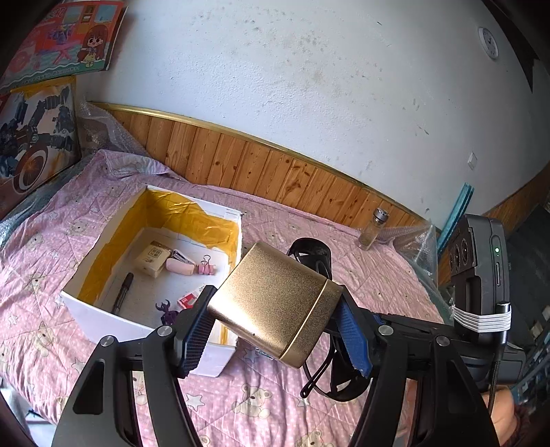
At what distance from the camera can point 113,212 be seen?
1.441 ft

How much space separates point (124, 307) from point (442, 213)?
1461 millimetres

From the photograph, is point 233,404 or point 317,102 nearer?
point 233,404

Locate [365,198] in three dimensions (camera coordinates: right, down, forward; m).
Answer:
(0.402, -0.152, 0.864)

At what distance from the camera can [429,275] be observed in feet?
3.071

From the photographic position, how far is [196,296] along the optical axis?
35.3 cm

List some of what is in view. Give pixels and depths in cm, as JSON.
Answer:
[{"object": "white box", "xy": [102, 319], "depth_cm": 15.6}, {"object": "gold metal tin", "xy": [275, 303], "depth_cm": 9.4}]

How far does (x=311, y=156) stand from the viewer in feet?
2.462

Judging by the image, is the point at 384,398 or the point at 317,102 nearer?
the point at 384,398

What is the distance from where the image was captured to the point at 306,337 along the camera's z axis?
88 millimetres

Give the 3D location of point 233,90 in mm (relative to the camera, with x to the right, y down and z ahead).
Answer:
(-139, -478, 583)

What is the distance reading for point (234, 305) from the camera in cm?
9.2

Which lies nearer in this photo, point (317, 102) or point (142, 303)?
point (142, 303)

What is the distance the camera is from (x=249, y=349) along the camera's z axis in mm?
324

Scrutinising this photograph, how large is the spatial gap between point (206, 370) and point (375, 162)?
89.5 cm

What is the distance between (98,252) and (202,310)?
0.277 metres

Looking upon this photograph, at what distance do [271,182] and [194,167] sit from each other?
0.297 m

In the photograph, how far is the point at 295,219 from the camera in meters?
0.819
